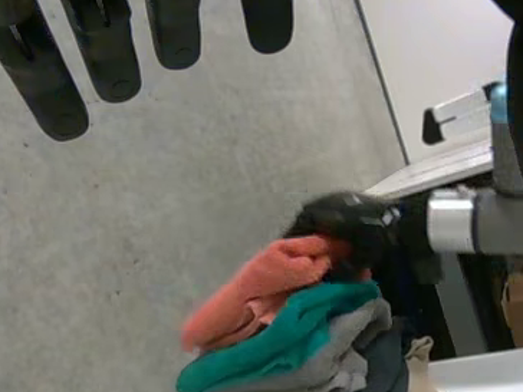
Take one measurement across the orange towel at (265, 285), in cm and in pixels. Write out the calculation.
Actual size ≈ 20.3 cm
Endpoints: (189, 350), (324, 237)
Size in the image = √((324 − 189)² + (350 − 237)²) = 176 px
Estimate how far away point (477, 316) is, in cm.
169.3
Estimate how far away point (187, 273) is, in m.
1.078
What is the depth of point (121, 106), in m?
1.019
